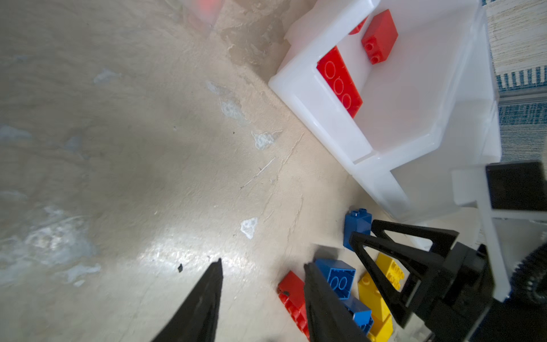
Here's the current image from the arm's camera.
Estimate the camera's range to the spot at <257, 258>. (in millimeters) Roughly 171 millimeters.
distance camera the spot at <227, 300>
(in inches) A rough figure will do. 6 inches.
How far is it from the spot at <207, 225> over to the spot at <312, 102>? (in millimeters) About 113 millimeters.
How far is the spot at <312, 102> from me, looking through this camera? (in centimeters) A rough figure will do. Roughly 13 centimeters.
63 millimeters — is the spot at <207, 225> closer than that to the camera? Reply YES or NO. NO.
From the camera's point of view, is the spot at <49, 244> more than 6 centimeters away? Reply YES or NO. YES.
